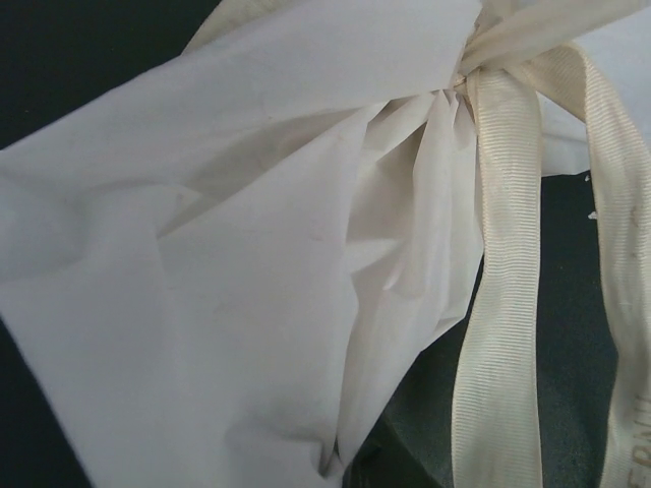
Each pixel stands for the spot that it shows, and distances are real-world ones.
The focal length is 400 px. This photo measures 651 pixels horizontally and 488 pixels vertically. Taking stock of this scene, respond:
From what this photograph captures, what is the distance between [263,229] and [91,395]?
0.058 m

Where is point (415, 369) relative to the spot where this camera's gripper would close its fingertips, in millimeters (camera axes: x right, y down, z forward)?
(28, 6, 32)

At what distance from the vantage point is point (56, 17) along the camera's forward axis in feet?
0.440

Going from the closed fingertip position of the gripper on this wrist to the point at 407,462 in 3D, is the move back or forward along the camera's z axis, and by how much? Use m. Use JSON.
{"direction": "back", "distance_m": 0.040}

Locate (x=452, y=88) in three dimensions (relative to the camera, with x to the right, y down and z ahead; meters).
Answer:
(0.037, -0.047, 0.118)

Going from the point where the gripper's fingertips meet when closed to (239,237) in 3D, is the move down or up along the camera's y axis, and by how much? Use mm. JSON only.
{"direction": "up", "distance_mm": 36}

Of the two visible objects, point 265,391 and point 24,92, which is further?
point 24,92

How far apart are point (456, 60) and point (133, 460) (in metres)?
0.136

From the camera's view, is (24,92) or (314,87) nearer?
(314,87)

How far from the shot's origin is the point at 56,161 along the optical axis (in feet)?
0.313

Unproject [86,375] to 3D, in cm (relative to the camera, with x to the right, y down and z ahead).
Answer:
(-5.8, 3.1, 9.6)

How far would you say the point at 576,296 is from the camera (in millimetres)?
152

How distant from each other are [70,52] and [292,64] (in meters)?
0.085

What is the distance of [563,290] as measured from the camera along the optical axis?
0.497ft

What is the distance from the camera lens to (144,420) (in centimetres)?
9.5

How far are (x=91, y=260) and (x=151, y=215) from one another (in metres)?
0.018

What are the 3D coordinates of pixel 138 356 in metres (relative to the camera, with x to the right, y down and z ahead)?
(-0.046, 0.027, 0.098)

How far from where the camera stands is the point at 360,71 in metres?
0.106

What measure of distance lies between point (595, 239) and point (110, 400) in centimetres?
17.7

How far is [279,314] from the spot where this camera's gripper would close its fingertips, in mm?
21

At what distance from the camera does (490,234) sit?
11.8 cm

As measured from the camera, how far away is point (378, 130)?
111mm

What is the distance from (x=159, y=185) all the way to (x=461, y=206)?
84 millimetres

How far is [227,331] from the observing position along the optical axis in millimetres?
98
